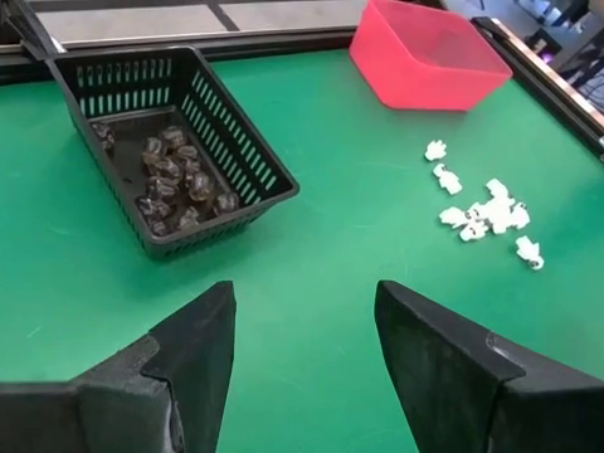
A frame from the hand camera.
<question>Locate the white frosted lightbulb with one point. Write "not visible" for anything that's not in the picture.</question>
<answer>not visible</answer>
